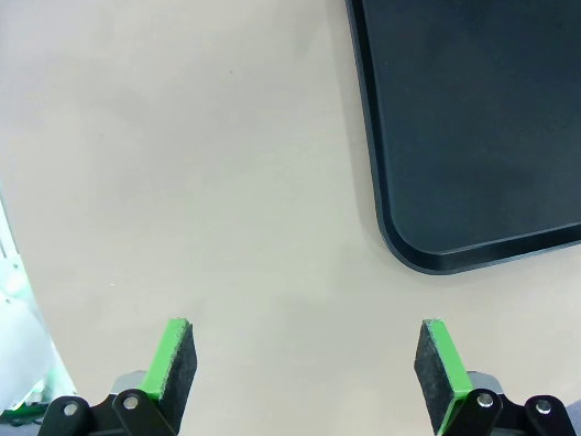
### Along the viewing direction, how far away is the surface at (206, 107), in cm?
around 29 cm

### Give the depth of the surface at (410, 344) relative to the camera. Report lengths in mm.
around 344 mm

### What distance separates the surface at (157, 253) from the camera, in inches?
around 13 in

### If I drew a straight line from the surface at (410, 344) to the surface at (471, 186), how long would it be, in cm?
around 15 cm

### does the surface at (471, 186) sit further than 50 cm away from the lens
no

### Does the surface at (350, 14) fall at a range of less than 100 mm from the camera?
no

